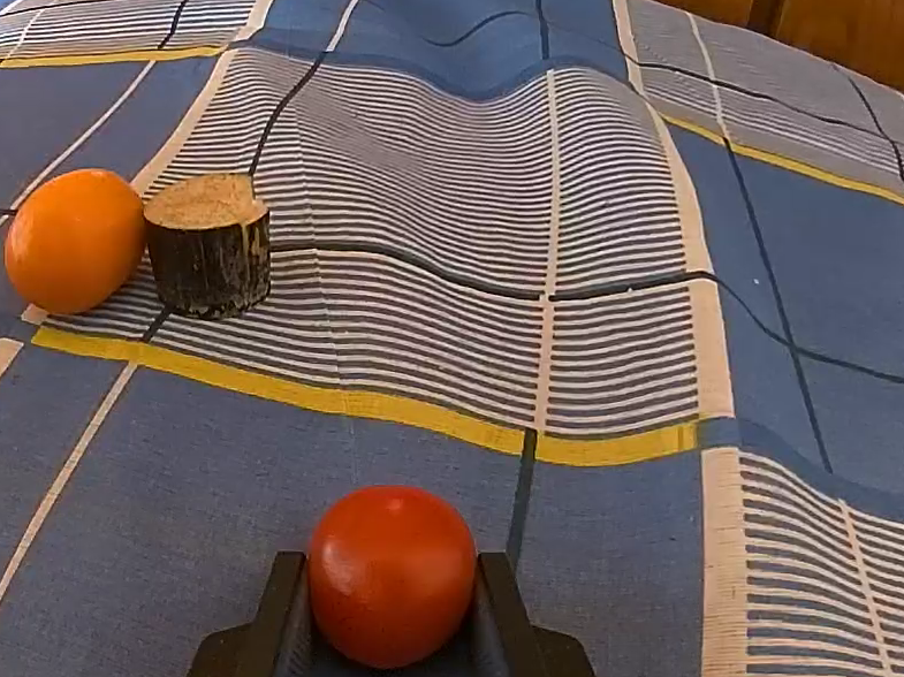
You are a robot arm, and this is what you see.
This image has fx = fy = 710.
Suppose the robot spins its wrist half a turn around the camera's viewing axis. Would the orange at (74, 240) then appear right or left of the red tomato at (388, 556)?
Answer: right
To make the red tomato at (388, 556)'s bounding box enclose the orange at (74, 240) as well, do you extend it on the left or right side?
Answer: left
Ranked by vertical place in the image, with rank 1 nearest the top edge, which of the red tomato at (388, 556) or the orange at (74, 240) has the higher-numbered rank?
Answer: the red tomato
